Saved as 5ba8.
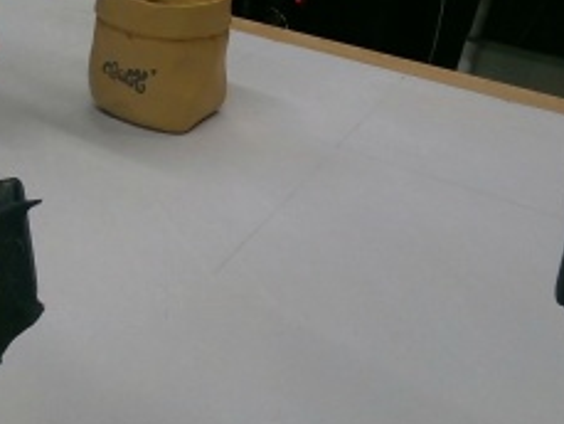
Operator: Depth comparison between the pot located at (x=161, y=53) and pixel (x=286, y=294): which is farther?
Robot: The pot located at (x=161, y=53).
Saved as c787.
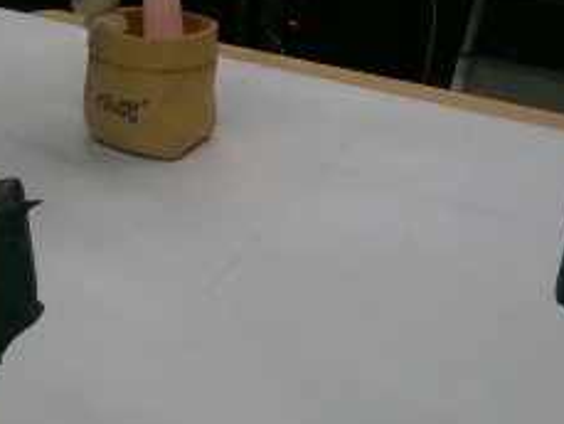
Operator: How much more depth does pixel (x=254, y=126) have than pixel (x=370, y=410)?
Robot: Around 189 mm.
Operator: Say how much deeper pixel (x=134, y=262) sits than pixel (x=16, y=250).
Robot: Around 163 mm.
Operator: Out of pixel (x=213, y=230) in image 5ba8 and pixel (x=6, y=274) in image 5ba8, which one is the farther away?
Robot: Pixel (x=213, y=230) in image 5ba8.
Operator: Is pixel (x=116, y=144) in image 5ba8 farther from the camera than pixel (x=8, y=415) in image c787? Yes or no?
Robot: Yes.
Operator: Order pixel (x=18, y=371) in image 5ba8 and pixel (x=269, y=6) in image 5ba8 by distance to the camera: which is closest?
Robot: Pixel (x=18, y=371) in image 5ba8.
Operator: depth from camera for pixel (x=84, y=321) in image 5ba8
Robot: Around 192 mm.
